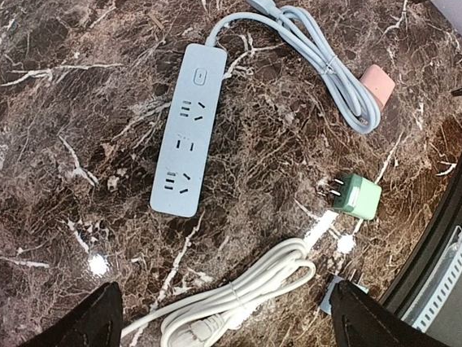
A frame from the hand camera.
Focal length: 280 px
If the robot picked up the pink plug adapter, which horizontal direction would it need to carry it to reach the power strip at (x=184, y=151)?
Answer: left
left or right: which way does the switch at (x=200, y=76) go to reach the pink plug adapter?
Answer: right
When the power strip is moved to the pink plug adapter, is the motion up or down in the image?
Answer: up
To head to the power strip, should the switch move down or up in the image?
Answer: down
